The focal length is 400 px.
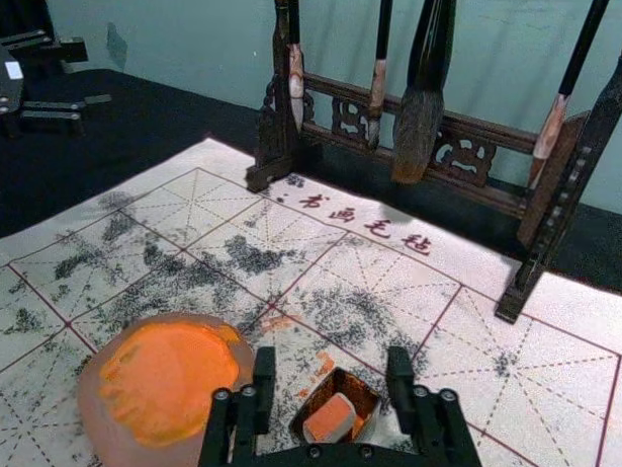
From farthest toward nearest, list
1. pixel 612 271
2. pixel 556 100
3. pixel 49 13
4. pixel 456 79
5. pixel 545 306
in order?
1. pixel 49 13
2. pixel 456 79
3. pixel 612 271
4. pixel 545 306
5. pixel 556 100

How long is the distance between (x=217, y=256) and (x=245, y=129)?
23.9 cm

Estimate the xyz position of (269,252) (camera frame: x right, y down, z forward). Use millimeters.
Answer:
(-34, 16, 326)

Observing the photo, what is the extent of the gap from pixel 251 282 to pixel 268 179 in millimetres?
136

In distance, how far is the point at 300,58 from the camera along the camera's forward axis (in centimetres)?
32.8

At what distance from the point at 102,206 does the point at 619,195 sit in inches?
18.60

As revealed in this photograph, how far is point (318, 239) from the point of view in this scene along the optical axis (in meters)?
0.336

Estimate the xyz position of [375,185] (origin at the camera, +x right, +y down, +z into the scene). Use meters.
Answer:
(0.064, -0.047, 0.394)

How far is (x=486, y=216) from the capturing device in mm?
351

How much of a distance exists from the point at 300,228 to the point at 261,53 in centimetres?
28.3

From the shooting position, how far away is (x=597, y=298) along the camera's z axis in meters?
0.275

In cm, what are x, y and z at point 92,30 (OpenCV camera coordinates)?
(-38.8, -35.9, 70.4)

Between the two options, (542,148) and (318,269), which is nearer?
(542,148)

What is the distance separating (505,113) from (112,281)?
372mm

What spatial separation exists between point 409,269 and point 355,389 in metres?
0.133

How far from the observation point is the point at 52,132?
0.285m

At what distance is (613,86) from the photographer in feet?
0.672

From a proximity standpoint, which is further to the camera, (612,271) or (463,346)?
(612,271)

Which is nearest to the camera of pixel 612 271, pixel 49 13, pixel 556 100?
pixel 556 100

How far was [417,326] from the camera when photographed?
0.261m

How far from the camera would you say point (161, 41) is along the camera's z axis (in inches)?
24.05

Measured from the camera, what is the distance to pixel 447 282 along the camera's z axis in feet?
0.955

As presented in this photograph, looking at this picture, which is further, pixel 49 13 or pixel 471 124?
pixel 49 13
